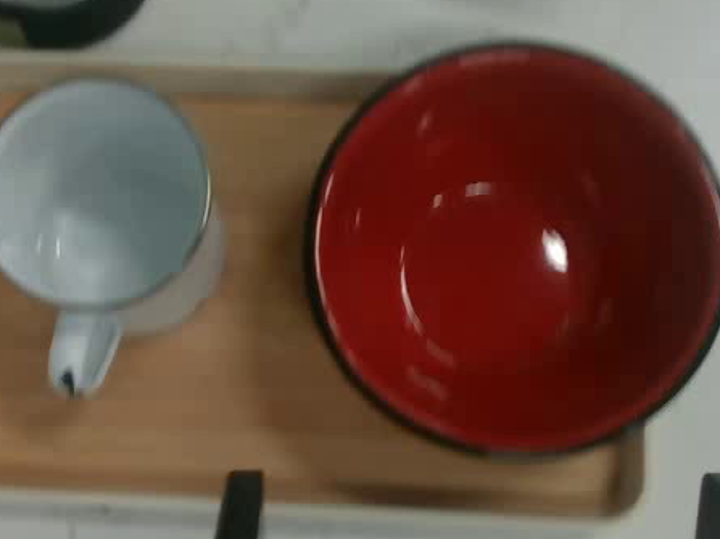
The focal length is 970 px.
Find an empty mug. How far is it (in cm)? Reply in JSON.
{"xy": [94, 205], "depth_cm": 38.3}
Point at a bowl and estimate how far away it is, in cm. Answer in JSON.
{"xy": [521, 242], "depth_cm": 41.9}
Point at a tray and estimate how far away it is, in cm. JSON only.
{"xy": [248, 404], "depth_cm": 41.9}
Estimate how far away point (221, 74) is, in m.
0.44
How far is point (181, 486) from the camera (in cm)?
41.5
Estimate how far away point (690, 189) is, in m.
0.38
